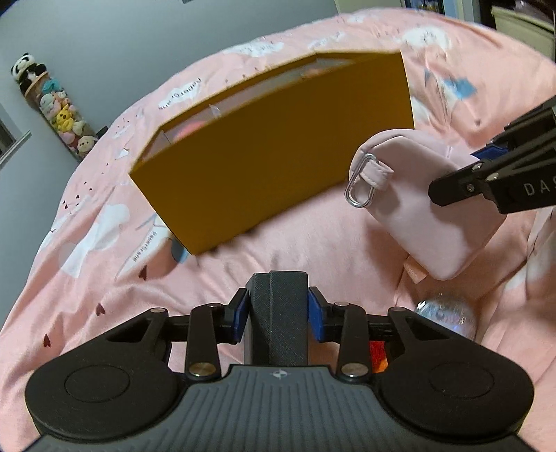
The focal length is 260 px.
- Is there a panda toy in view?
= Yes, at the upper left.
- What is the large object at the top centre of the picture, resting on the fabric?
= An open brown box
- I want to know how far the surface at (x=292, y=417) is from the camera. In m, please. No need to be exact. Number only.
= 0.05
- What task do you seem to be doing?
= Possibly tidying items on a bed
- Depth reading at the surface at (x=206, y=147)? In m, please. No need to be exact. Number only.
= 0.21
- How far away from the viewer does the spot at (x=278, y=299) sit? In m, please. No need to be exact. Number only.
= 0.13
